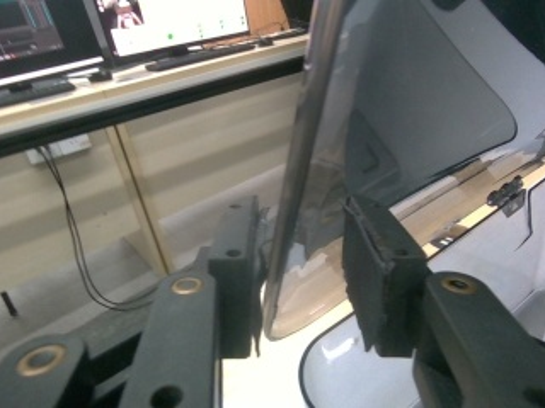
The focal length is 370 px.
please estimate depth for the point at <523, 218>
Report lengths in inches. From the lens, the point at <523, 218> is about 8.7 inches away.
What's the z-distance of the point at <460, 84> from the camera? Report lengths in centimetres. Along the camera's viewing axis, the point at <460, 84> is 13.9 centimetres out.
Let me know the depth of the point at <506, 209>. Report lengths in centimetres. From the lens, the point at <506, 209> is about 20.4 centimetres away.
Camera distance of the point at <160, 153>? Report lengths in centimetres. The range from the camera to the point at <160, 153> is 128.7 centimetres.
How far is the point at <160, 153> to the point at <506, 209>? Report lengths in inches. Going straight from the point at <160, 153> to the point at <506, 209> covers 47.8 inches.
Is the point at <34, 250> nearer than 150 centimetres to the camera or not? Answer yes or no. yes
